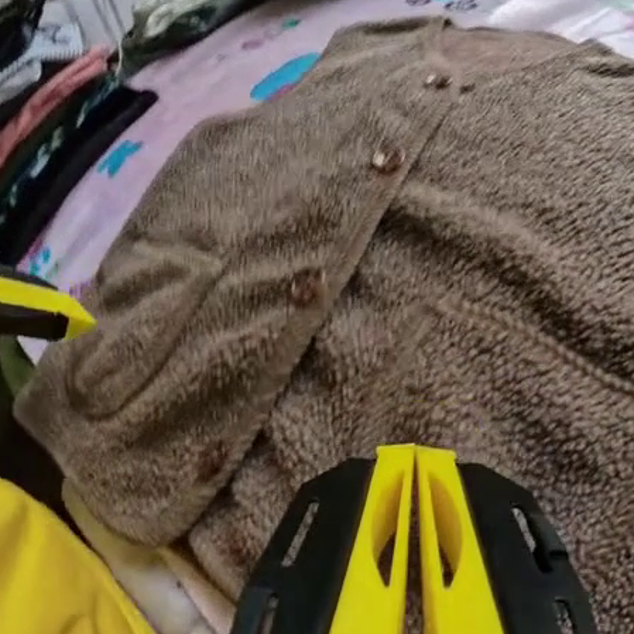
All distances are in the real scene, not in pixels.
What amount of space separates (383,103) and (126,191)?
341mm

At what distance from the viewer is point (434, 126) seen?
11.54 inches

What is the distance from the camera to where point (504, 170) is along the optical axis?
272 mm

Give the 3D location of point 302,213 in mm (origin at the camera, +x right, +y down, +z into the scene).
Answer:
(-11, -71, 280)

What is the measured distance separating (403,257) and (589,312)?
119mm

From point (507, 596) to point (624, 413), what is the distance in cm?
16.1

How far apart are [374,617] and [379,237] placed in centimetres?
24.1

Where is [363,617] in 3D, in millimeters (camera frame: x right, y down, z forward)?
(6, 52, 56)

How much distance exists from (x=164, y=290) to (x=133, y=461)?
0.410 ft

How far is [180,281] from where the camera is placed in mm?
298

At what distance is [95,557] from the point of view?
24.4cm

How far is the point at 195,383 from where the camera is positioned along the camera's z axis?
0.800 ft

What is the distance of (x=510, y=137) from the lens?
0.939 feet

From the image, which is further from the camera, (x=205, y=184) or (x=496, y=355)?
(x=205, y=184)

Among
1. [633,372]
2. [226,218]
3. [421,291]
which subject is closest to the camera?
[633,372]

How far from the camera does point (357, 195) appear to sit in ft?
0.885

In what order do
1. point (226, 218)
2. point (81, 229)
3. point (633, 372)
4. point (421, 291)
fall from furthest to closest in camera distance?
point (81, 229) > point (226, 218) > point (421, 291) > point (633, 372)

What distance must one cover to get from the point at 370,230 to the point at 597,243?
0.146 m

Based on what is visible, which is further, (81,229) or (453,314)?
(81,229)

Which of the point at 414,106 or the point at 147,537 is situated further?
the point at 414,106

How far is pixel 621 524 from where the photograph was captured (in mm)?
133

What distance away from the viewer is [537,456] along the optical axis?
16.8cm

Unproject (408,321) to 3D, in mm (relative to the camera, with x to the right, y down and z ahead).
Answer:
(52, 1, 228)
